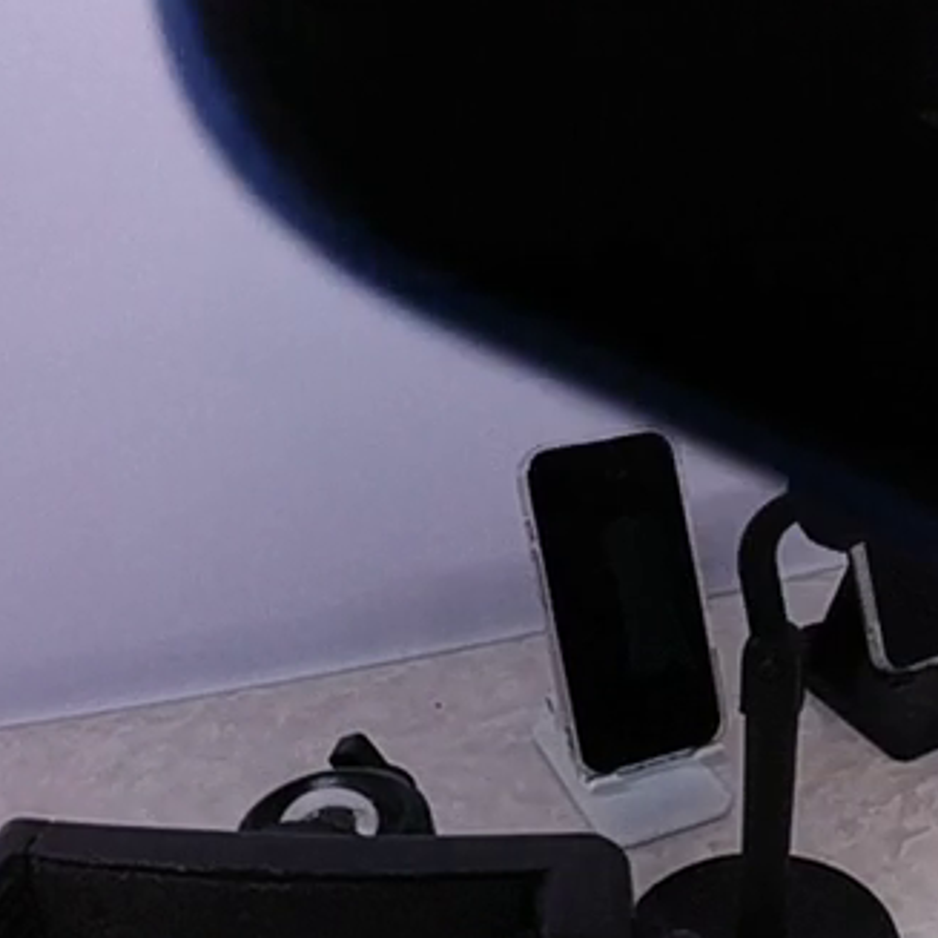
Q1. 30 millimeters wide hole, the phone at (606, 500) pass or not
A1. No

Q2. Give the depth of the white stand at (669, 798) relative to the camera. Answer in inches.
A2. 18.1 inches

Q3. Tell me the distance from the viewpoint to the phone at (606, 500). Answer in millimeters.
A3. 445 millimeters

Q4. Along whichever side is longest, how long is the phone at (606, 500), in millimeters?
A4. 145 millimeters

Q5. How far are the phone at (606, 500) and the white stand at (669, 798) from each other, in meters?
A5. 0.145 meters

